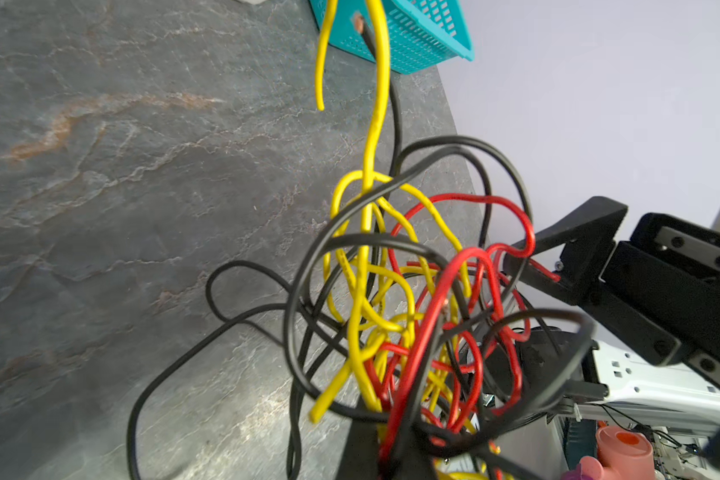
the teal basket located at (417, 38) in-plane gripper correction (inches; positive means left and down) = -2.1, -5.5
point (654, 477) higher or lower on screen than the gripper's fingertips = lower
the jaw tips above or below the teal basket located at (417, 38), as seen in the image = below
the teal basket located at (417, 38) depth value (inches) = 14.0
